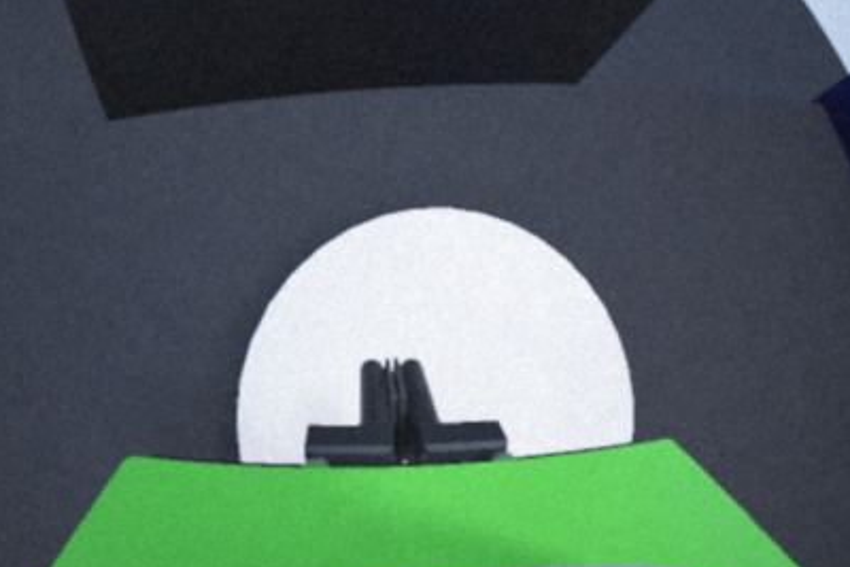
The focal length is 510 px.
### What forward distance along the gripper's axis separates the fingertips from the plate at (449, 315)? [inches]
4.3 inches in the pointing direction.

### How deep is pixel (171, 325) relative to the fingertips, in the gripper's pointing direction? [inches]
3.3 inches forward.

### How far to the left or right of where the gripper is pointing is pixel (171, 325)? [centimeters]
That's 9.5 centimeters to the left.

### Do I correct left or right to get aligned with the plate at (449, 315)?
Going by the photo, right.

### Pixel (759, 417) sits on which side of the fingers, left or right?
Easy: right.

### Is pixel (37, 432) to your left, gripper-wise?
yes

